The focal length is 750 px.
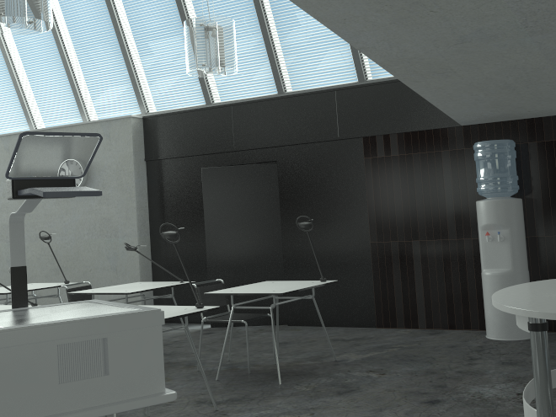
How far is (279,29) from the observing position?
26.3 feet

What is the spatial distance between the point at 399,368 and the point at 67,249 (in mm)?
5428

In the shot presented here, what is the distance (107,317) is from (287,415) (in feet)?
8.40

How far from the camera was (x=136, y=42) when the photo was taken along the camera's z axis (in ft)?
29.3

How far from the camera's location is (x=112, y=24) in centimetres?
905

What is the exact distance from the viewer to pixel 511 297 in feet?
11.7

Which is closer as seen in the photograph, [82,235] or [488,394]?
[488,394]

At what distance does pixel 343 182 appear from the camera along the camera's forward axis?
7.87m

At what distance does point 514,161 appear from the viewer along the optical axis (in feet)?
21.7

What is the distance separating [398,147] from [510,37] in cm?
270

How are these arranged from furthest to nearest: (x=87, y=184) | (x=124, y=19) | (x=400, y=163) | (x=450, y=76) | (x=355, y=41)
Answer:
1. (x=87, y=184)
2. (x=124, y=19)
3. (x=400, y=163)
4. (x=450, y=76)
5. (x=355, y=41)

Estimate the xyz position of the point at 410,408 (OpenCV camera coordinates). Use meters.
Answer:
(0.80, 1.21, 4.53)

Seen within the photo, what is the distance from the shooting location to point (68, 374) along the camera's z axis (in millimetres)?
2199

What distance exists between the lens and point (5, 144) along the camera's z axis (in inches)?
405

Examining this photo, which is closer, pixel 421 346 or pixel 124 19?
pixel 421 346

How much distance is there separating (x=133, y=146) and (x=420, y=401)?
5523 millimetres

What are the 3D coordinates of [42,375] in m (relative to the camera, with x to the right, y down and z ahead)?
(-0.66, 0.47, 2.15)

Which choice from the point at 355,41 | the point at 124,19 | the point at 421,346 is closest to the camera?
the point at 355,41

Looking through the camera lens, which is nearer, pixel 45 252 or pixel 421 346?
pixel 421 346

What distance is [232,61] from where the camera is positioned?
5.20 metres

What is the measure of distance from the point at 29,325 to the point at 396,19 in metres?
3.30

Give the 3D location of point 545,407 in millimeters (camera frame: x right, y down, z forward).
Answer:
(1143, 849, 3175)

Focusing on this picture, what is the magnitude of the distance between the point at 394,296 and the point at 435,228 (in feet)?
2.71
